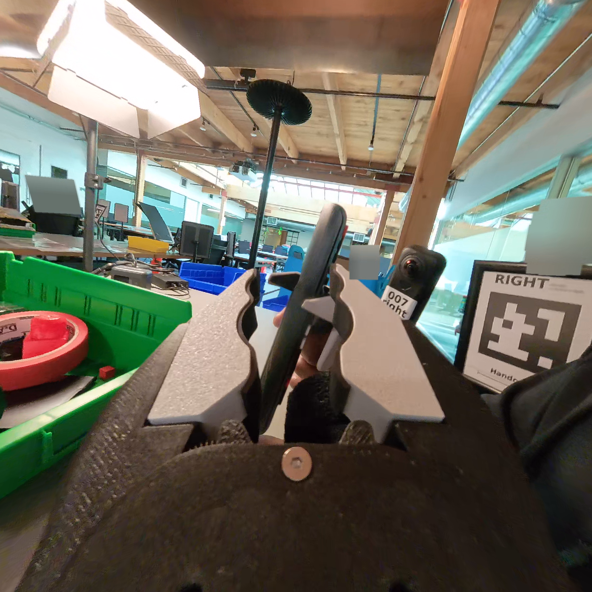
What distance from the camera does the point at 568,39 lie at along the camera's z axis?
7.344 feet

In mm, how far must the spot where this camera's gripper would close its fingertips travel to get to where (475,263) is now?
638

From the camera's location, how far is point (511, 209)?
3.400m

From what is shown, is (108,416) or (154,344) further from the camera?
(154,344)

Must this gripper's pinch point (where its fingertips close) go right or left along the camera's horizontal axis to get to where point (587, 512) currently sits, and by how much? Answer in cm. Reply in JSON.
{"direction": "right", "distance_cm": 19.5}

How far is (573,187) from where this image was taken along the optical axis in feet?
8.229

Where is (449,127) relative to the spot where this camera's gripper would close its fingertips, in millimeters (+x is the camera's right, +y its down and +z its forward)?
(924, -997, 1342)

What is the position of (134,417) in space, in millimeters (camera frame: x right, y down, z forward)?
(-41, 31, 63)

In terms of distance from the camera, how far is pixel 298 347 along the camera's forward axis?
0.174m

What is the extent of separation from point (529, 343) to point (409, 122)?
179.75 inches

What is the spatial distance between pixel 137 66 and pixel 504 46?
99.58 inches

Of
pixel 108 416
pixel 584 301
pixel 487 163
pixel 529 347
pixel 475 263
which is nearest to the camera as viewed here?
pixel 108 416

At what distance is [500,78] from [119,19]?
2.641m

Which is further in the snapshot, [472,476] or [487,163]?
[487,163]

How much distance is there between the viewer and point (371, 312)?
96 millimetres

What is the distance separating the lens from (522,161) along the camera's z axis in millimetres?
2933

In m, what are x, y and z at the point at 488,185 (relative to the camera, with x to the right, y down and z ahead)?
(2.835, -1.630, 3.663)

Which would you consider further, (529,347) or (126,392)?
(529,347)

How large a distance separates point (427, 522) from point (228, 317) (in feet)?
0.256

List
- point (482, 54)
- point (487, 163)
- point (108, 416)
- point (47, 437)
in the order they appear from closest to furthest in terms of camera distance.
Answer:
point (108, 416) → point (47, 437) → point (482, 54) → point (487, 163)

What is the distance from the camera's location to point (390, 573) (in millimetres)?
38

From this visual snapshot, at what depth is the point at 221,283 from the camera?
1.110 m

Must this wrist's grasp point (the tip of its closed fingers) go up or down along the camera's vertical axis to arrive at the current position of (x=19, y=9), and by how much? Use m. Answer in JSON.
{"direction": "up", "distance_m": 2.915}

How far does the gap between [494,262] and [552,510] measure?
52.7 centimetres

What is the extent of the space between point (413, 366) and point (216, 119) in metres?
6.001

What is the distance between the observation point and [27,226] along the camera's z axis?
168.1 centimetres

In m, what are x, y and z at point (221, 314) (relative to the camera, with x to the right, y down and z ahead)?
(-0.029, 0.007, 0.097)
